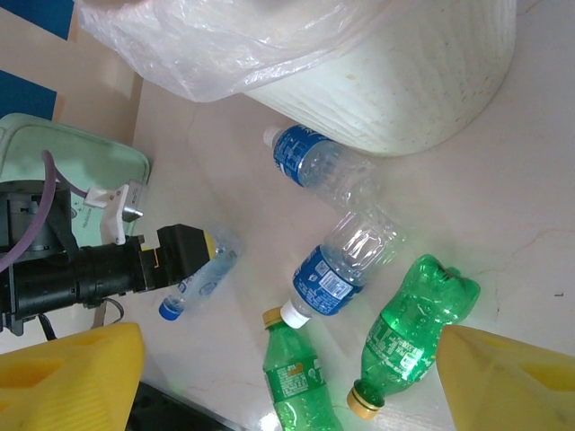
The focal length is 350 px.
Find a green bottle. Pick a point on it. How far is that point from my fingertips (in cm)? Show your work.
Where the fingertips would meet: at (290, 341), depth ≈ 9.4 cm
Green bottle: at (436, 298), depth ≈ 29.1 cm
Ahead = object depth - fingertip depth = 29.1 - 9.4 = 19.7 cm
Right of the fingertips ≈ 12.3 cm
Down from the fingertips ≈ 3.5 cm
Total distance = √(ahead² + right² + down²) = √(19.7² + 12.3² + 3.5²) = 23.5 cm
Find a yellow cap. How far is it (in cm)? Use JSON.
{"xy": [366, 410], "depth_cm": 32.1}
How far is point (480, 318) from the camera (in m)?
0.314
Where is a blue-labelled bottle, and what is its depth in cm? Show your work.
Position in the image: (362, 242)
Edge pixels: (315, 249), (359, 291)
Size in pixels = √((359 - 315)² + (291 - 249)²) = 61 px
Physical size ≈ 6.1 cm
Depth = focal length · physical size / size in pixels = 350 · 6.1 / 61 = 35.0 cm
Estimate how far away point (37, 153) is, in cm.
51.7
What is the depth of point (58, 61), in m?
0.680
